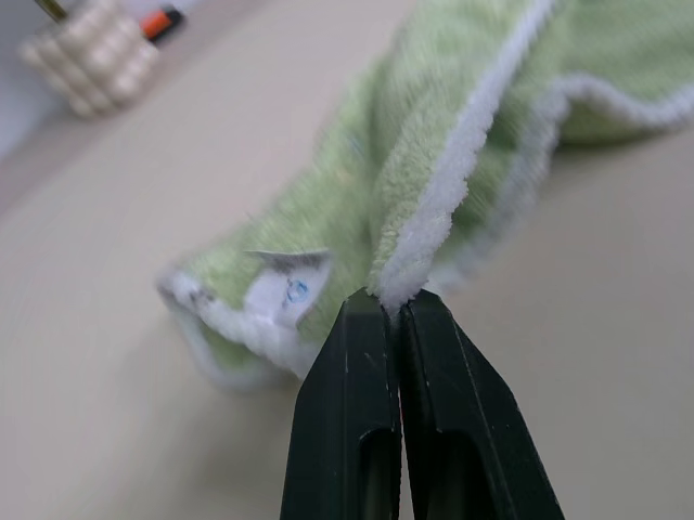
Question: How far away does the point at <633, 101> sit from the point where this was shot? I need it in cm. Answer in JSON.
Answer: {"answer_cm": 14.0}

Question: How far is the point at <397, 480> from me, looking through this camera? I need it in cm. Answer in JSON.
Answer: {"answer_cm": 6.4}

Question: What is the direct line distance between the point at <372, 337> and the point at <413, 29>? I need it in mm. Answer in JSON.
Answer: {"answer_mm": 137}

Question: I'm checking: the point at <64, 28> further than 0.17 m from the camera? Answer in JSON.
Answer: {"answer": true}

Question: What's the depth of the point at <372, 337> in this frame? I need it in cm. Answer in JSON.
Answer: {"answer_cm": 7.2}

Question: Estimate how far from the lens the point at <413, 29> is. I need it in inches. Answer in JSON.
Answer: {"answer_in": 6.3}

